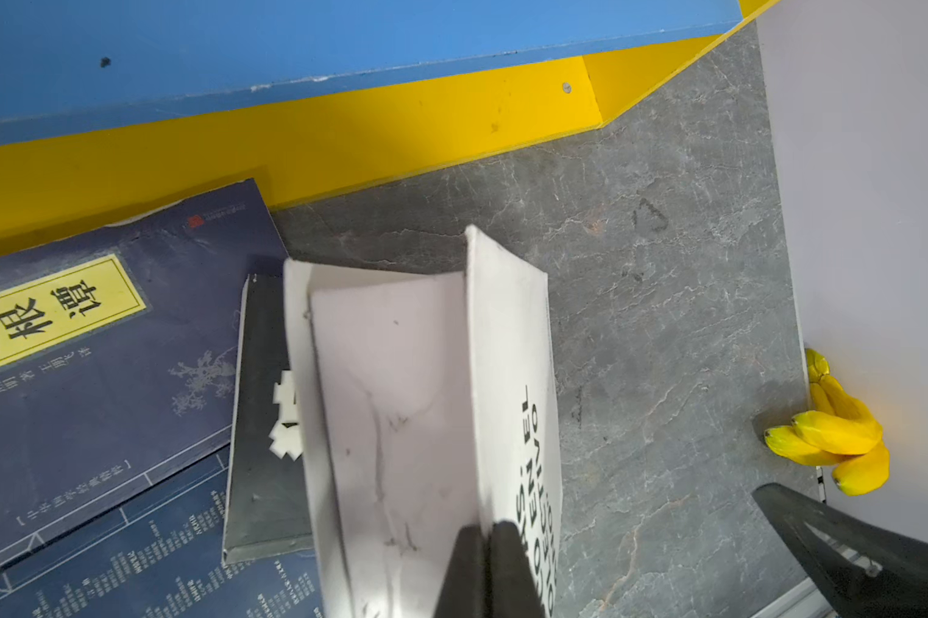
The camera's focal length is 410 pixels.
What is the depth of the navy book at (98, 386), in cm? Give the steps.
Actual span ~ 13.1 cm
Edge pixels: (55, 242), (132, 496)
Apparent span = sqrt((132 - 55)**2 + (496 - 242)**2) = 265 px
Distance from the camera = focal length * actual span / apparent span = 410 * 13.1 / 265 = 20.3 cm
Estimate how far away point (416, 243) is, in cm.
31.5
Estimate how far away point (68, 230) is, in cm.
22.2
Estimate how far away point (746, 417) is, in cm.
46.0
